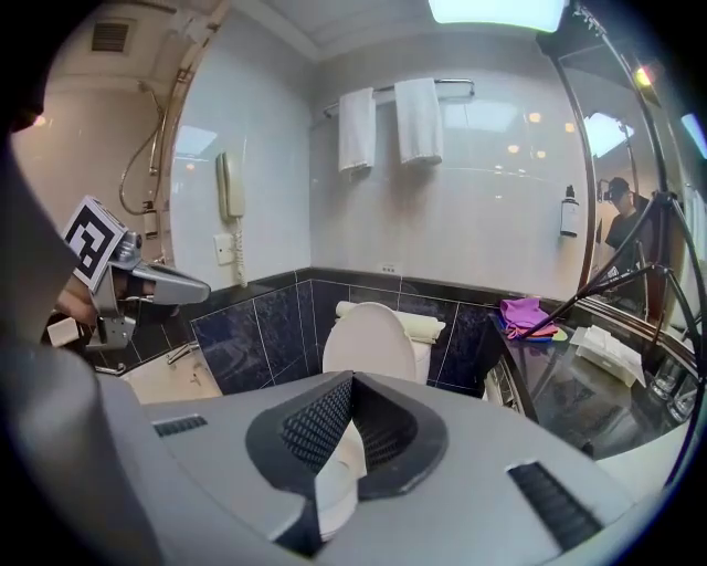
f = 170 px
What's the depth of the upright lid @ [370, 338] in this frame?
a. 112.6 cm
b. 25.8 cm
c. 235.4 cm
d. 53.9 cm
d. 53.9 cm
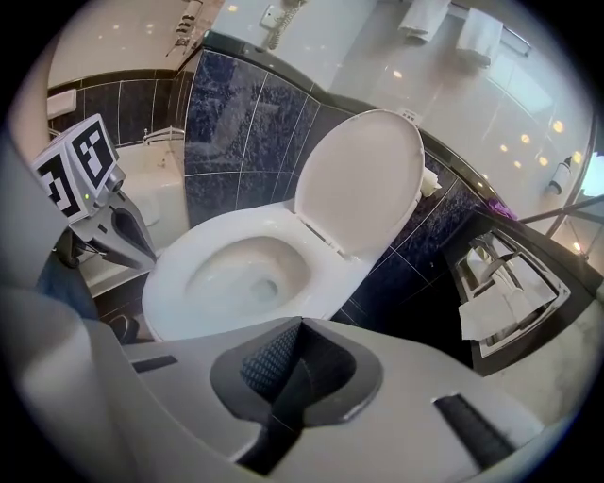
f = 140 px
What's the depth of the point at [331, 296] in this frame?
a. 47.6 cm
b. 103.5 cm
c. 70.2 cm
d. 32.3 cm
d. 32.3 cm
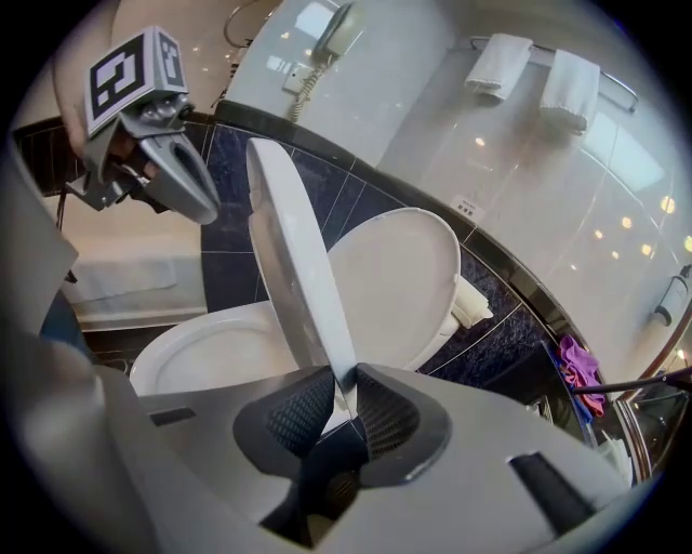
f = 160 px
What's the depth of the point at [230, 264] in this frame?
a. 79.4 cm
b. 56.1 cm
b. 56.1 cm
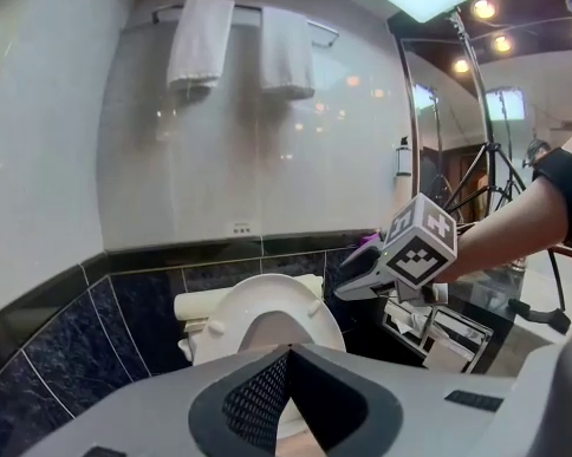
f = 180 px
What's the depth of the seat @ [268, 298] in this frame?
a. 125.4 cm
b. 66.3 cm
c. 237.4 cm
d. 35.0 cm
d. 35.0 cm
